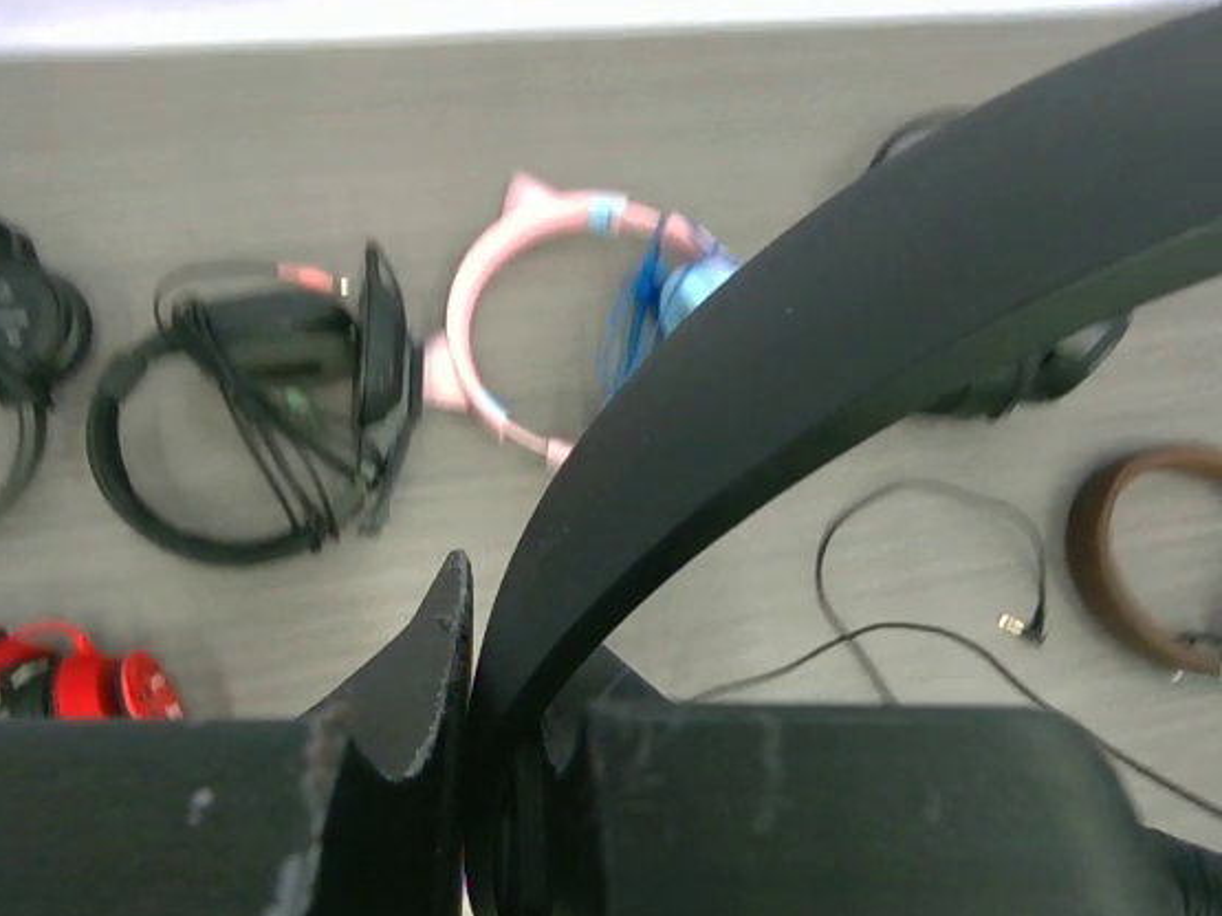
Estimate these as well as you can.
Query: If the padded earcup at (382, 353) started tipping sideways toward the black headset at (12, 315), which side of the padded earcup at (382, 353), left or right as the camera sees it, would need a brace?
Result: left
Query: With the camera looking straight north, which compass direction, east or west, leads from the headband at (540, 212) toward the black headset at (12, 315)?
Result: west
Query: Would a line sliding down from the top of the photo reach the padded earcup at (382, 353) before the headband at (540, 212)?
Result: no
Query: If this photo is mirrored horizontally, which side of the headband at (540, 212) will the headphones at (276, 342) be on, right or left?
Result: right
